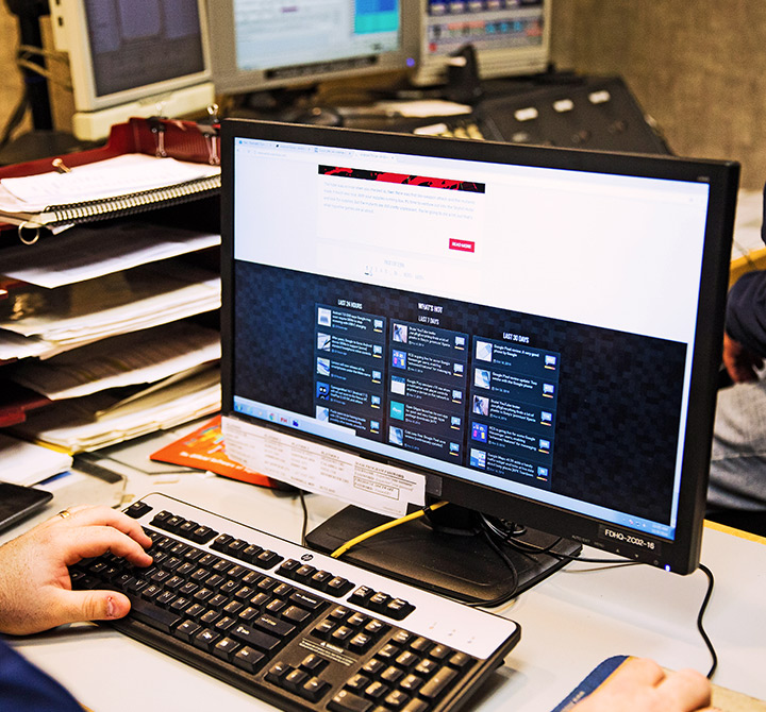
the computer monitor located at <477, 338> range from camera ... 1.19 metres.
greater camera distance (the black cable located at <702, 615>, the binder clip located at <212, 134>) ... The binder clip.
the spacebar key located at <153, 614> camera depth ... 1.17 metres.
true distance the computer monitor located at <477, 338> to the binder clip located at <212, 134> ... 0.47 metres.
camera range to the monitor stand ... 1.27 metres.
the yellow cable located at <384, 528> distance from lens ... 1.30 metres.
